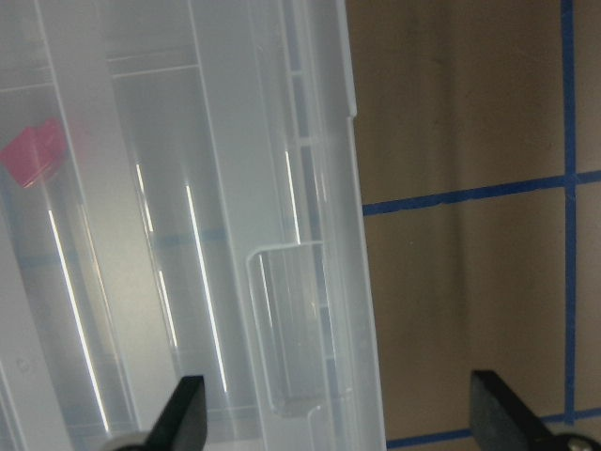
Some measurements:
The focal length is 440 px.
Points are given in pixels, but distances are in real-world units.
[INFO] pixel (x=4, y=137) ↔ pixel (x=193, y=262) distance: 7.2 inches
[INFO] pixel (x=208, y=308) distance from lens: 15.4 inches
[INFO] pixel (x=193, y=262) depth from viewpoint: 15.0 inches
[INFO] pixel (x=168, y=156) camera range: 14.2 inches
